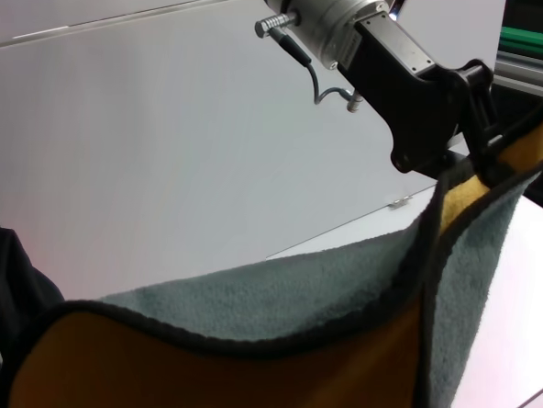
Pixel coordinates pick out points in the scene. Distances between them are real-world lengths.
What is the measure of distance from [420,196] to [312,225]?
0.213m

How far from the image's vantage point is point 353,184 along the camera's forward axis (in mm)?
899

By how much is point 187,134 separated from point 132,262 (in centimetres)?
19.2

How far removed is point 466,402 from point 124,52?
22.29 inches

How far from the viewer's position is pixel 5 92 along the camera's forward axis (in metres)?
0.562

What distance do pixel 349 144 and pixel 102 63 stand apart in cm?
39.5

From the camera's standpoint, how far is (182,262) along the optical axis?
797mm

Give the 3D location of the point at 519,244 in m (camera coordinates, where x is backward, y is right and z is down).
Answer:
(-0.876, 0.388, 0.064)

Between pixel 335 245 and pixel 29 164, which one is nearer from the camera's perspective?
pixel 29 164

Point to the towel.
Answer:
[249, 373]

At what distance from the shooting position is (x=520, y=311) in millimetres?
774

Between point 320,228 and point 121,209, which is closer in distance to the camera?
point 121,209

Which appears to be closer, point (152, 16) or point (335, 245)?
point (152, 16)

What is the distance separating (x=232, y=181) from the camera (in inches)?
30.31

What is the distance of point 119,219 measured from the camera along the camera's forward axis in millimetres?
705

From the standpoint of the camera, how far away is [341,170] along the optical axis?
869mm

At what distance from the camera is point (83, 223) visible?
0.681 meters

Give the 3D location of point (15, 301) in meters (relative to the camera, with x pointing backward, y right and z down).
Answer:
(-0.451, -0.206, 0.079)
